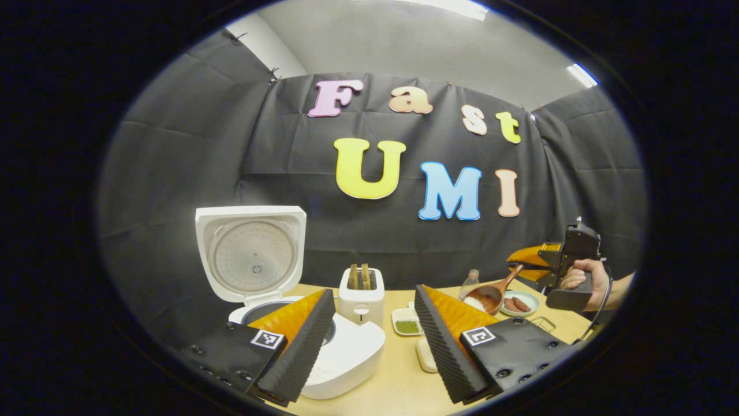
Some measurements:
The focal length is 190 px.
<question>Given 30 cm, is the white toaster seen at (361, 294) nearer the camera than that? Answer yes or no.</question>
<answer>No.</answer>
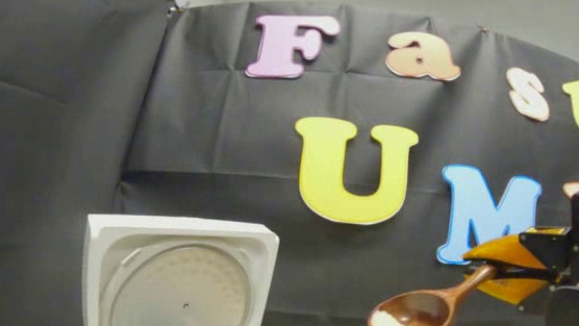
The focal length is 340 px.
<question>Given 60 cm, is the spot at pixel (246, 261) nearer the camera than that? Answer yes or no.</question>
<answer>Yes.</answer>
